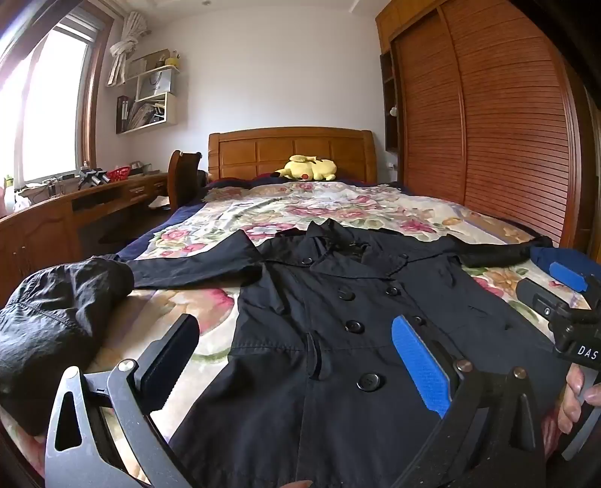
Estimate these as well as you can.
The real-world length of the yellow plush toy comes to approximately 36.7 cm.
Taking depth into account, the dark garment at x=286, y=412 and the flowered bedspread at x=385, y=212 are 91.4 cm apart.
Along the camera's viewing axis, the flowered bedspread is 92.8 cm out.
